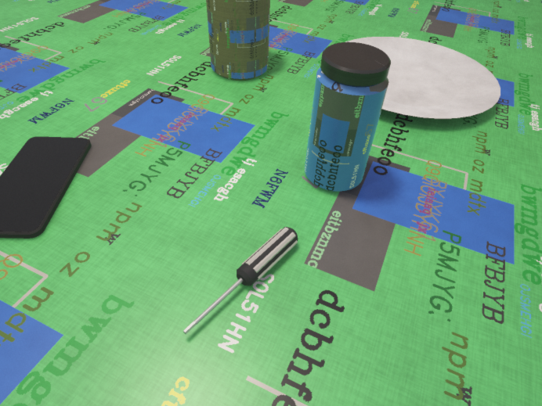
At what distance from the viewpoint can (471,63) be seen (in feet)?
1.95

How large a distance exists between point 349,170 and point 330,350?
172 mm

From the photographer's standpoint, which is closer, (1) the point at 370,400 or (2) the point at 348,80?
(1) the point at 370,400

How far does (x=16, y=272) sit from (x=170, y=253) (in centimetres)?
12.3

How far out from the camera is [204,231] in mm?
356

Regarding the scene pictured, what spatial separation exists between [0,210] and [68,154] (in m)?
0.09

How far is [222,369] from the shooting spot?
270 mm

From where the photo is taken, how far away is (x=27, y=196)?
36.8cm

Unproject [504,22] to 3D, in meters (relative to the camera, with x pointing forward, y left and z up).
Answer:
(0.784, -0.493, 0.383)

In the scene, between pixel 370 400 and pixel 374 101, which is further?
pixel 374 101

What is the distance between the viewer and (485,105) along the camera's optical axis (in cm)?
50.3

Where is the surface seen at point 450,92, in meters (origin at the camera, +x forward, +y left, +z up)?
(0.552, -0.266, 0.163)

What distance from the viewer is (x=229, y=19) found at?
0.49m

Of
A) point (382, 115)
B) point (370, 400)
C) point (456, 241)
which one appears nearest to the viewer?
point (370, 400)

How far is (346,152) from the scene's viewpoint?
357mm

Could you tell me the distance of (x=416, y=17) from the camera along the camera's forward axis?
0.78 meters

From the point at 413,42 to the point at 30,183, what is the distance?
60.6 centimetres

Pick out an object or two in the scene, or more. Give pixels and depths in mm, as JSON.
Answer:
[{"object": "phone", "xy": [29, 188], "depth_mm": 376}, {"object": "jar", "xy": [238, 16], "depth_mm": 489}, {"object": "plate", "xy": [434, 80], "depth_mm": 578}, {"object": "screwdriver", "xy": [256, 265], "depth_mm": 311}]
